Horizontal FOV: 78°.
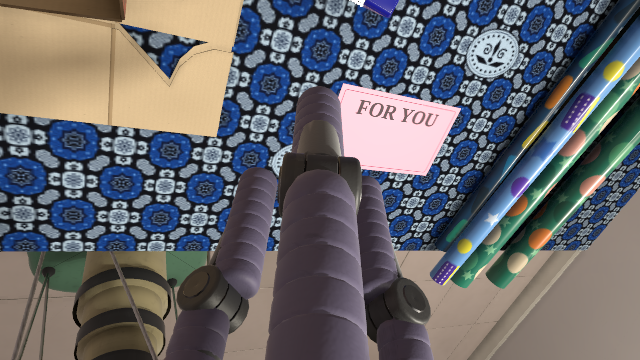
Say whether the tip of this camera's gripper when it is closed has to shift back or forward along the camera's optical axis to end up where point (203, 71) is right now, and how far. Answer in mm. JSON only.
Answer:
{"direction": "forward", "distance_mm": 138}

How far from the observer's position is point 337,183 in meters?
0.073

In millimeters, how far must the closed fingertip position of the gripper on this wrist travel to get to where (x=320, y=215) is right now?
66

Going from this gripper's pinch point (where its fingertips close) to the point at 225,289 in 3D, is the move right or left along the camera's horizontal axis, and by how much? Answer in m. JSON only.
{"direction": "left", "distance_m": 0.023}

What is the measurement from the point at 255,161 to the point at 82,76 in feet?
0.441

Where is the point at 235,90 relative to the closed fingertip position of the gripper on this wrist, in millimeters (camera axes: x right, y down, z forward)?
(-59, -66, 157)

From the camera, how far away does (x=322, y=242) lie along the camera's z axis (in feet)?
0.199

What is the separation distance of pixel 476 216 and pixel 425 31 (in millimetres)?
223

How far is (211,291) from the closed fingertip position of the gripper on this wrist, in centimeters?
4.8

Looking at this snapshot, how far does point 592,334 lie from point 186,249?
91.65 inches

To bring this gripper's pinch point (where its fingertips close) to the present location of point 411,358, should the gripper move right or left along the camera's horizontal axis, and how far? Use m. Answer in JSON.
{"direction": "right", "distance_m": 0.025}

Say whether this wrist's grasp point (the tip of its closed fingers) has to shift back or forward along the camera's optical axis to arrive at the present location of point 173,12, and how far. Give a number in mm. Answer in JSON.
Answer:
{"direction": "forward", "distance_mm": 112}

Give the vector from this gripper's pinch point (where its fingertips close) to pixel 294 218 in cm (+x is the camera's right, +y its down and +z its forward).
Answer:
(-0.2, 0.6, -6.5)

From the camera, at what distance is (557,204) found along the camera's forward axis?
0.487 metres

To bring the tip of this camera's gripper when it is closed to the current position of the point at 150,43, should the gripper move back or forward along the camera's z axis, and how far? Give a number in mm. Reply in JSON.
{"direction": "forward", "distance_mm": 121}

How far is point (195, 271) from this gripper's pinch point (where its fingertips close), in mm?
46

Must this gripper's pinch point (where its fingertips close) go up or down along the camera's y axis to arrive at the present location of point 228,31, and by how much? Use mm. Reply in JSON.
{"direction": "up", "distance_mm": 98}

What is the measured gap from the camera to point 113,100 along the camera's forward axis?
261 mm

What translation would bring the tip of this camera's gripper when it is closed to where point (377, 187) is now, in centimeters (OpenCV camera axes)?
(2.3, 0.2, 1.0)

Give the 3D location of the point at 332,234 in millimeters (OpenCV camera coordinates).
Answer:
(2, 9, 62)
